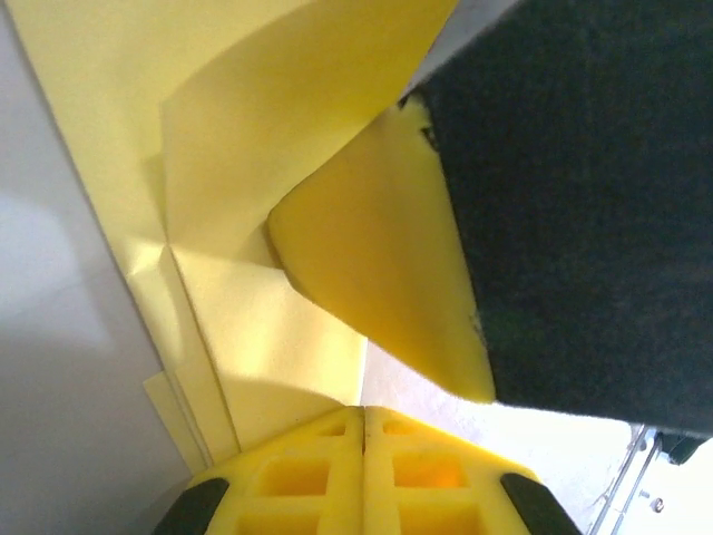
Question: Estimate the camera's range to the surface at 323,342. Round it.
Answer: 3 in

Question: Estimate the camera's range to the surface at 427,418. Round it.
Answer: 4 in

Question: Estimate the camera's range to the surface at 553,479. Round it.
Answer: 7 in

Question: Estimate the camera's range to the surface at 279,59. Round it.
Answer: 3 in

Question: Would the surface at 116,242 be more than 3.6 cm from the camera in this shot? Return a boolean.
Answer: true

